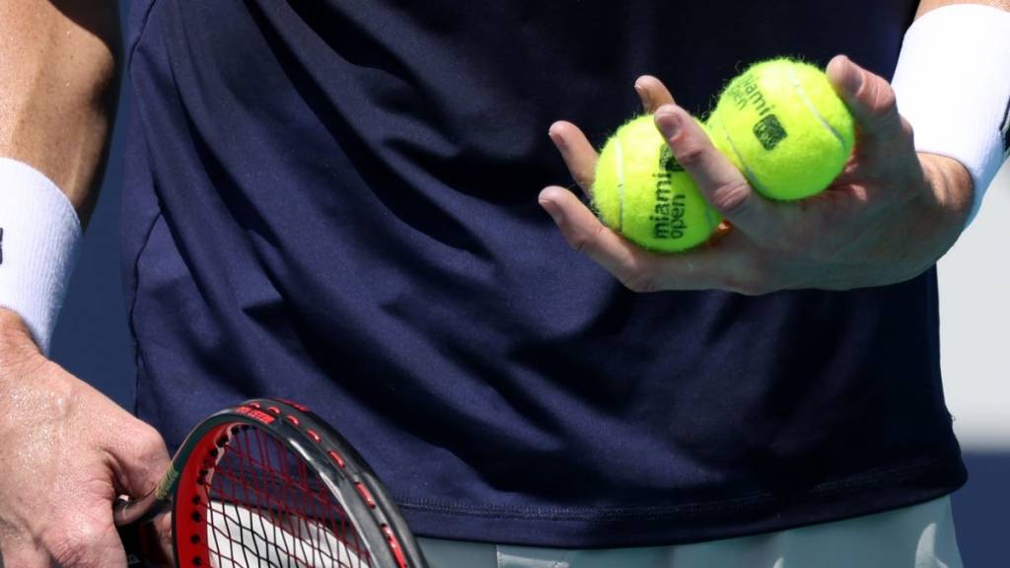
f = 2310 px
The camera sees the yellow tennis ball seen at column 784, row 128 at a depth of 1080 millimetres.
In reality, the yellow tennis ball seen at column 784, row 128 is 66 millimetres wide.
